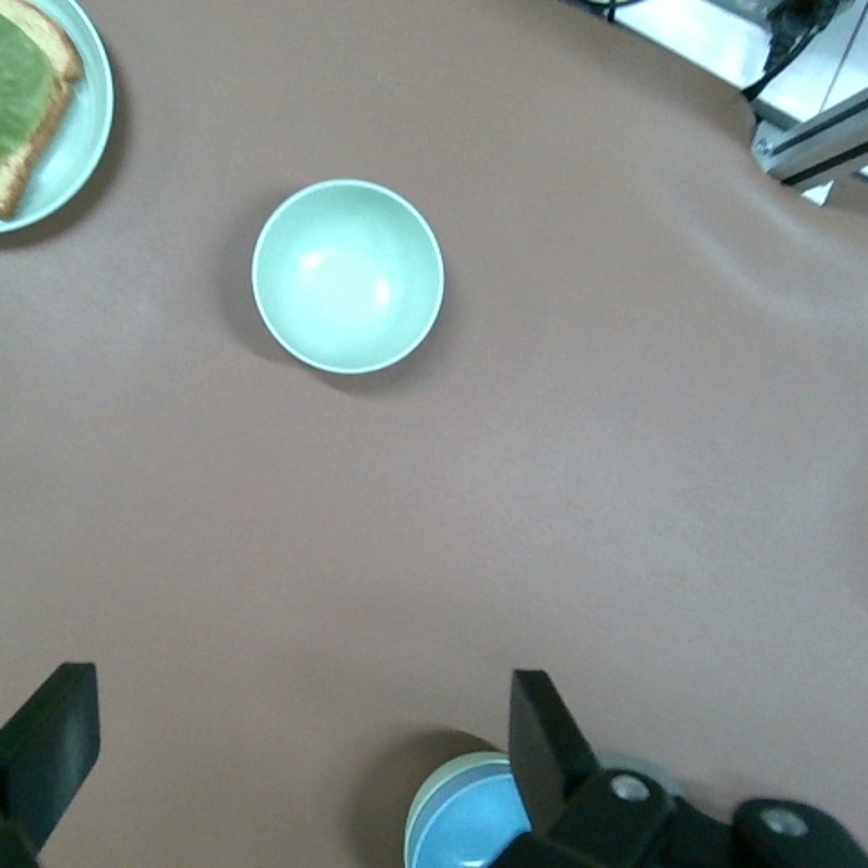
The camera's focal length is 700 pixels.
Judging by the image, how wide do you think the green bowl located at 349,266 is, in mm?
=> 134 mm.
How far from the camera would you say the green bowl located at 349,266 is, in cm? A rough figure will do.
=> 54 cm.
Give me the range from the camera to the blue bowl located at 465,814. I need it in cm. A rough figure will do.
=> 53 cm.
